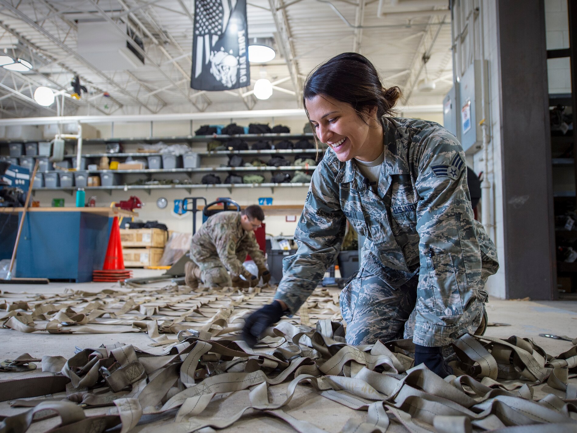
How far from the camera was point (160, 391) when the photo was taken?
105 centimetres

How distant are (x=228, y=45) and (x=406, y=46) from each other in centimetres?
602

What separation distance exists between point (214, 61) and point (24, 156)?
9584 millimetres

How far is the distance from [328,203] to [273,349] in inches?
24.1

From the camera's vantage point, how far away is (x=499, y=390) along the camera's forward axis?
980 millimetres

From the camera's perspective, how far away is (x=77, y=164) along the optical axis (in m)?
11.2

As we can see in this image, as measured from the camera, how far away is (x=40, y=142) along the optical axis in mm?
11703

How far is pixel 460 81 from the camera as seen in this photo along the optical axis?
4.47 m

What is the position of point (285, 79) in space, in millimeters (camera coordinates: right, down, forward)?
(-78, -3529, 10305)

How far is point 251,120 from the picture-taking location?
12204 millimetres

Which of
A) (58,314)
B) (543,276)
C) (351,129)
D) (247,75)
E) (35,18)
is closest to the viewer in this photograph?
(351,129)

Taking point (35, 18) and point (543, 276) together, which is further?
point (35, 18)

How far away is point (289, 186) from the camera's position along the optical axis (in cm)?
1117

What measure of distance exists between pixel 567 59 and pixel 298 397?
16.2 ft

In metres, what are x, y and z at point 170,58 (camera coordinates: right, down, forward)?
(-2.88, -3.88, 9.81)

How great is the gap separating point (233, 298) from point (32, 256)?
134 inches

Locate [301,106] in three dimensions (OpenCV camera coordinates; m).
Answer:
(0.38, -3.20, 11.62)

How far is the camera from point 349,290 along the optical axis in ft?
6.00

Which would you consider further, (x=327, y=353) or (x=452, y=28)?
(x=452, y=28)

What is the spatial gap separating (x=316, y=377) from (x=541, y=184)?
126 inches

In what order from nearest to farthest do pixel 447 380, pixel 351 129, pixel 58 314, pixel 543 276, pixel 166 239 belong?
pixel 447 380 < pixel 351 129 < pixel 58 314 < pixel 543 276 < pixel 166 239

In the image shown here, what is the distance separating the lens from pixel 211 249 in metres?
4.67
